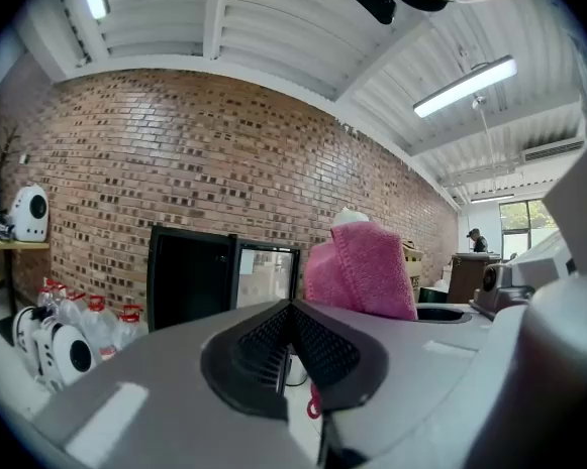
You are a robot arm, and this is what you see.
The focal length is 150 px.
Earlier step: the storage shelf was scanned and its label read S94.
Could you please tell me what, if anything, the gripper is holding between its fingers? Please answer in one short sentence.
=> The gripper isn't holding anything between its fingers.
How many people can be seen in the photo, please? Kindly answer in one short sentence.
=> There is one person visible.
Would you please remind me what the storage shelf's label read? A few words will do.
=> It read S94.
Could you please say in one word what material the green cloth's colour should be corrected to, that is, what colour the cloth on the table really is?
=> Pink
Estimate how far from the lens point (310, 172) is. Report lengths in inches.
=> 46.2in
